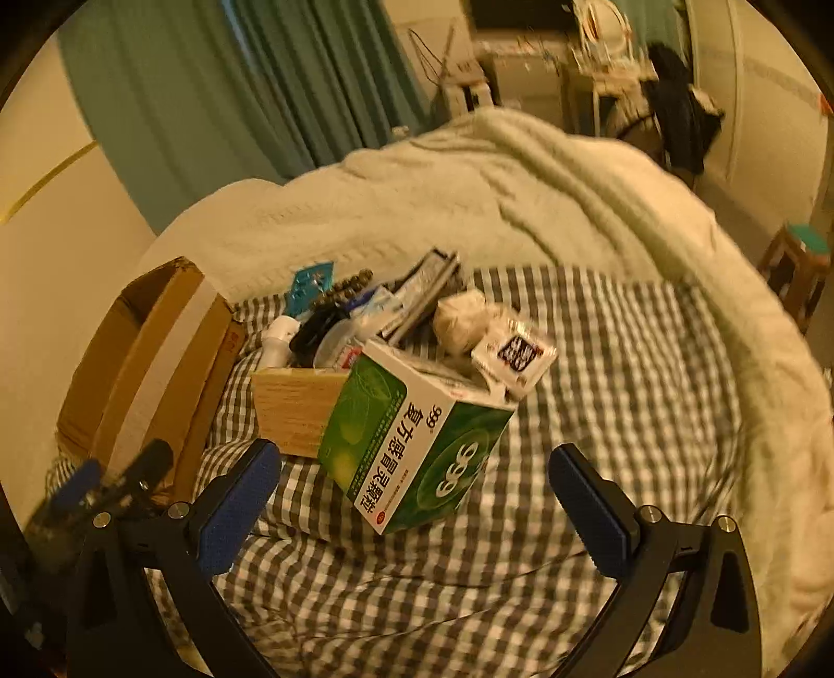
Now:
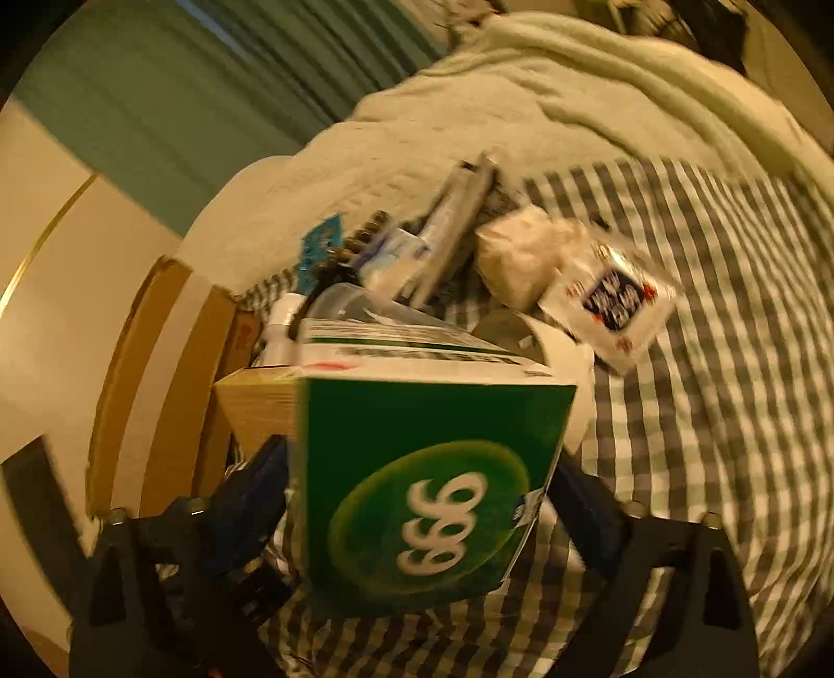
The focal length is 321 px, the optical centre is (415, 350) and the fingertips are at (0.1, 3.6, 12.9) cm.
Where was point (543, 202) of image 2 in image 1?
[483, 287]
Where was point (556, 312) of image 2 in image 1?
[480, 358]
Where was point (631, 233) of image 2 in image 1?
[537, 315]
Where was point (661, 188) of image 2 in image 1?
[565, 287]
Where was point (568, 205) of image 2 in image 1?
[500, 292]
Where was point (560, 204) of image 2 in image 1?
[494, 291]
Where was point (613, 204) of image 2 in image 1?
[530, 294]
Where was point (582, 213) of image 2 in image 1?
[507, 299]
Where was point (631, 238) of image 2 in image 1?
[536, 318]
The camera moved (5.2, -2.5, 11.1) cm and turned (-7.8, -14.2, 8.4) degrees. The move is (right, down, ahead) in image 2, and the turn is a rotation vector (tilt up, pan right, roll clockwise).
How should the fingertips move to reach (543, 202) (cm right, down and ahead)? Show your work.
Same point in image 1: (483, 287)
Lens distortion: too large to triangulate
Estimated depth ≈ 23.8 cm
Right of the camera ≈ 10.9 cm
Down from the camera ≈ -12.7 cm
Offset = (right, down, depth) - fingertips = (10.9, -12.7, 23.8) - (0.1, 3.6, 12.9) = (10.8, -16.3, 10.9) cm
Between the fingers? no
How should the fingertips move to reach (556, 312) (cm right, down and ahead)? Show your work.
Same point in image 1: (480, 358)
Lens distortion: too large to triangulate
Estimated depth ≈ 19.3 cm
Right of the camera ≈ 9.1 cm
Down from the camera ≈ -2.5 cm
Offset = (right, down, depth) - fingertips = (9.1, -2.5, 19.3) - (0.1, 3.6, 12.9) = (9.0, -6.1, 6.4) cm
Between the fingers? no
